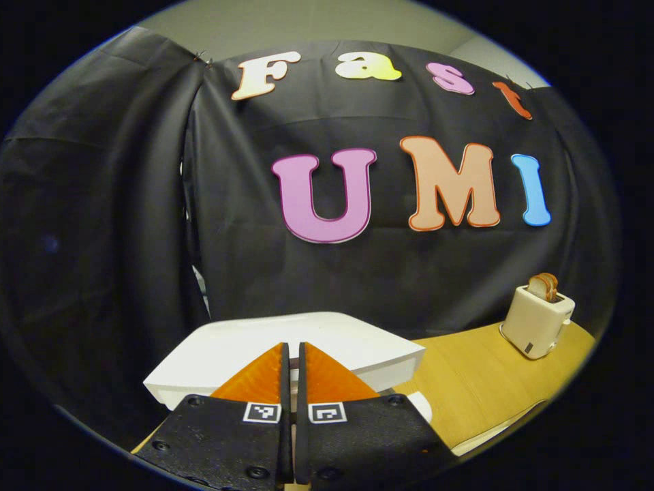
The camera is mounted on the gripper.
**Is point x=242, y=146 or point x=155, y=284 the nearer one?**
point x=155, y=284

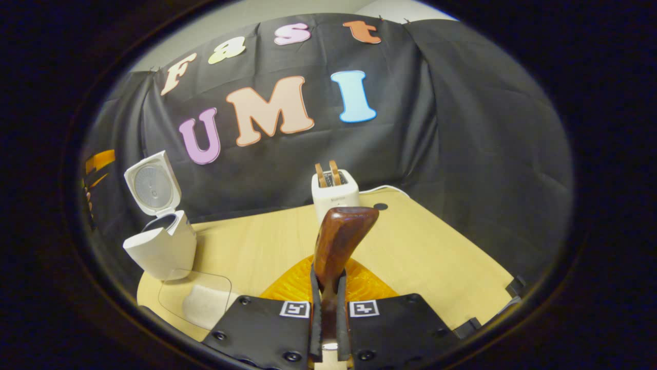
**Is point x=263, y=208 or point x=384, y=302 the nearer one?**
point x=384, y=302

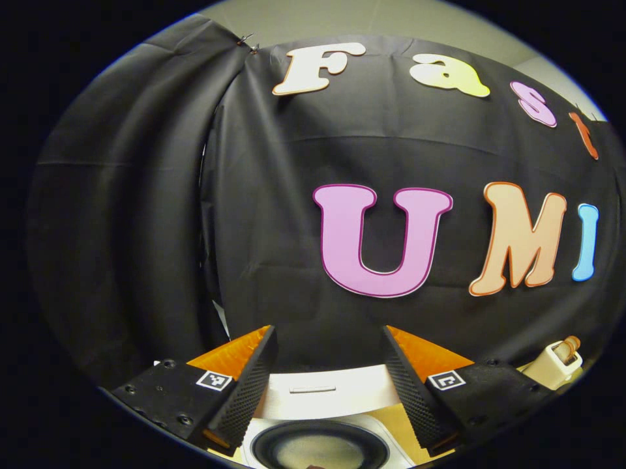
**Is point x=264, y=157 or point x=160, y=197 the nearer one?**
point x=160, y=197

